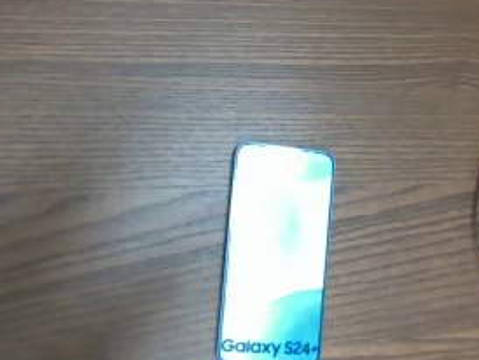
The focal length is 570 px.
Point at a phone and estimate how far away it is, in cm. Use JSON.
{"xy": [282, 191], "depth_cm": 41.6}
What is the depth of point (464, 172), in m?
0.47
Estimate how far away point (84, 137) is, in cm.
39.0
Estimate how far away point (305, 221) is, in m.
0.42
